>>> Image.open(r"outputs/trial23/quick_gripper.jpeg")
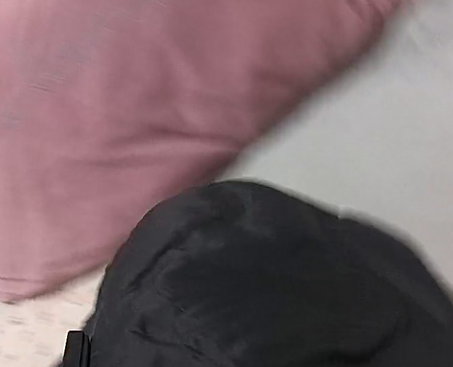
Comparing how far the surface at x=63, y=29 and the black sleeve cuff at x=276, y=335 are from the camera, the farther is the surface at x=63, y=29.
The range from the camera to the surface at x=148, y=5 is 36.6 cm.
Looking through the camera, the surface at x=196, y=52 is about 37.0 cm away.
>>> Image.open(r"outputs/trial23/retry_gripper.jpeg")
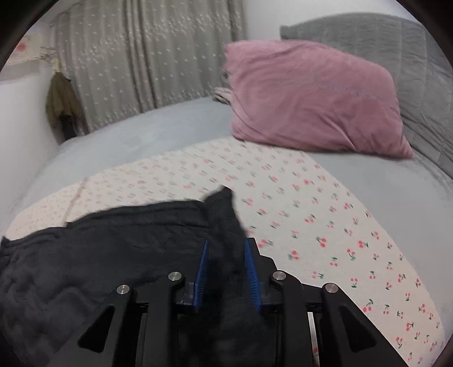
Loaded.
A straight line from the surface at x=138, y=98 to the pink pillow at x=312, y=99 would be 214.2 cm long.
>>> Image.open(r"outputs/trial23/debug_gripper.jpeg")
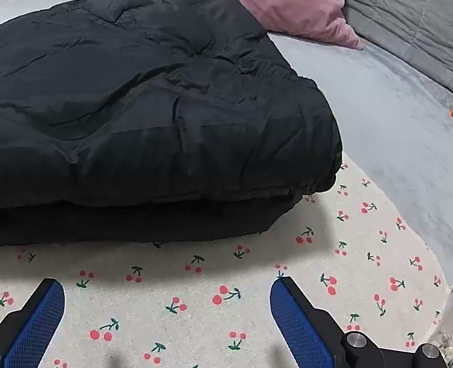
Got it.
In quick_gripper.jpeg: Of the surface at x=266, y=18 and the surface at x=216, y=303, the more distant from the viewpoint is the surface at x=266, y=18.
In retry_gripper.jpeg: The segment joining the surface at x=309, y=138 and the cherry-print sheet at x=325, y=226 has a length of 24.0 cm.
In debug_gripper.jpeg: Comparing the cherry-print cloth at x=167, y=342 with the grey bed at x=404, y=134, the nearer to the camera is the cherry-print cloth.
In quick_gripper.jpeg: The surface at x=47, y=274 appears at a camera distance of 36.5 cm.
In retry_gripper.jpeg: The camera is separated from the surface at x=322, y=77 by 31.3 cm.
